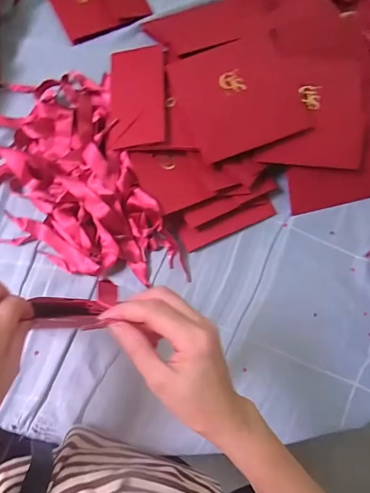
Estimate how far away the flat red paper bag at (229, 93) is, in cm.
44.8
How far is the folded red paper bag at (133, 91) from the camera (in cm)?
45.0
